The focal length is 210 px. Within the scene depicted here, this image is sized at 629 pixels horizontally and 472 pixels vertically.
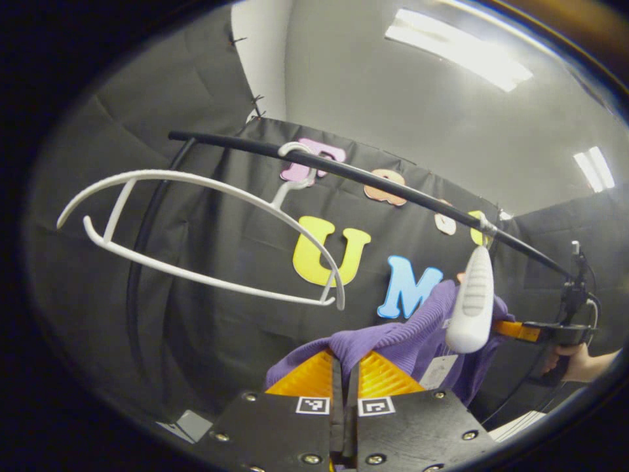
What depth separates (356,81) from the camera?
1.668 m

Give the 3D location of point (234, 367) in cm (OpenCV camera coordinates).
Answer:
(-35.1, 60.5, 65.7)

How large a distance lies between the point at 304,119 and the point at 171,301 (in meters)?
2.972

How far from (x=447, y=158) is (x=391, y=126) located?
947 mm

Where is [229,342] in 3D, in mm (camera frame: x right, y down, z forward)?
(-357, 478, 693)

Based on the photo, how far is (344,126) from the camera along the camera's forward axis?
253.9 centimetres

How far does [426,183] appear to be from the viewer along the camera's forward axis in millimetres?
1119

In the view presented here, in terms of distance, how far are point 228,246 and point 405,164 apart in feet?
3.662

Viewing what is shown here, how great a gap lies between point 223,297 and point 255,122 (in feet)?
3.698

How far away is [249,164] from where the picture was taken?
97.4 cm

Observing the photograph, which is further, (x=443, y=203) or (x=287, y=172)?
(x=287, y=172)

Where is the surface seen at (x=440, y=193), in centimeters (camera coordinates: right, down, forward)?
(77.9, -30.8, 111.1)

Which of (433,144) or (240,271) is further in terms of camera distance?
(433,144)

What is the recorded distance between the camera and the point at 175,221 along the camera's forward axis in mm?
741

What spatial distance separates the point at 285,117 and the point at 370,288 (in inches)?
115.06

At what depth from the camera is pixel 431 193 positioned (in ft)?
3.610

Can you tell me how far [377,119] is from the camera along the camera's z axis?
7.172ft

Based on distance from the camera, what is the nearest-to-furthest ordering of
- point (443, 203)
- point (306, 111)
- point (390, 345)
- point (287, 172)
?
point (390, 345) → point (443, 203) → point (287, 172) → point (306, 111)

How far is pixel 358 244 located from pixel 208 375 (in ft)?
3.229

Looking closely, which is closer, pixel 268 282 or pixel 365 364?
pixel 365 364

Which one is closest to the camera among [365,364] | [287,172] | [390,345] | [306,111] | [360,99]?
[365,364]

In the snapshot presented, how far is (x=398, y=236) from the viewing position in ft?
3.152

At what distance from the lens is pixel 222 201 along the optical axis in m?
0.859
